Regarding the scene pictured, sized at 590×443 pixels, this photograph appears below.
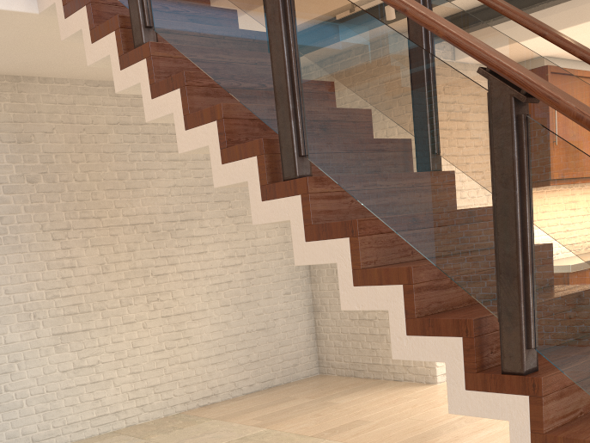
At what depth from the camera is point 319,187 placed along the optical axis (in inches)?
125

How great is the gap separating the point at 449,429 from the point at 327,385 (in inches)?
86.5

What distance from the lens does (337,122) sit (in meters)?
3.07

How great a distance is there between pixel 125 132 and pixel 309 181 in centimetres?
382

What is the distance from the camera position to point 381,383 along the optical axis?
707cm

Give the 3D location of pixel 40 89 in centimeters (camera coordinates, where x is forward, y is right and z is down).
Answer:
(616, -197, -99)

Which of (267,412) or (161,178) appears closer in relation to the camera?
(267,412)

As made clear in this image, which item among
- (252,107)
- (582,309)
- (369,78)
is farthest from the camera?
(252,107)

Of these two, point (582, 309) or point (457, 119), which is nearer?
point (582, 309)

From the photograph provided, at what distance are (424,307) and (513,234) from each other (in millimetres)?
477

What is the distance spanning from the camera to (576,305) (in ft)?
7.71

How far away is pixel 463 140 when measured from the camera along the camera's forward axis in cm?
265

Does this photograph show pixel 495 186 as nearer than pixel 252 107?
Yes

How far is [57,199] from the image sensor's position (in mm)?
6133

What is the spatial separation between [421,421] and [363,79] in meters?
3.29

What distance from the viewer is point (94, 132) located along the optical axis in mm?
6418

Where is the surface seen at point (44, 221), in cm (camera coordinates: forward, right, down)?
(603, -197, 0)

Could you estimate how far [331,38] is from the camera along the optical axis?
307cm

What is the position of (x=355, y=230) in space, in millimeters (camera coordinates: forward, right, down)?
(2962, 232, 40)

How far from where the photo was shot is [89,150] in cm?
637

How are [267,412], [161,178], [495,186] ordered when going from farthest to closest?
1. [161,178]
2. [267,412]
3. [495,186]

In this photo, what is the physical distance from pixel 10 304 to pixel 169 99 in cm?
278

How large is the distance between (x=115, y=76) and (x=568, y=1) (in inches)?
139
